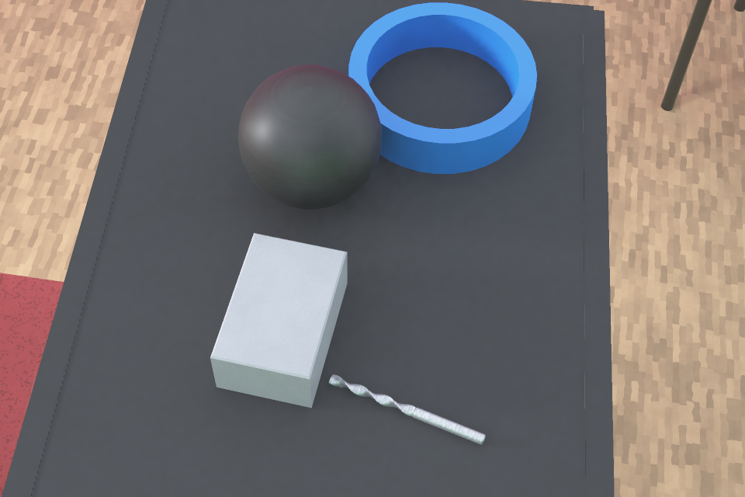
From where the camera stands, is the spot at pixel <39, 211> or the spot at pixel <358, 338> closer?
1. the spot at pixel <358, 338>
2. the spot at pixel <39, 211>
1

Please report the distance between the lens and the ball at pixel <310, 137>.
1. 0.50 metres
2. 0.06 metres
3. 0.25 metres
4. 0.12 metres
1

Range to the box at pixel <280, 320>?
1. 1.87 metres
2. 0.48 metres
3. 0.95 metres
2

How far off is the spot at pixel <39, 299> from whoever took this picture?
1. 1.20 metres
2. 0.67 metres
1

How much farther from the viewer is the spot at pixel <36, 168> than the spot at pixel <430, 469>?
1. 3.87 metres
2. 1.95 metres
2

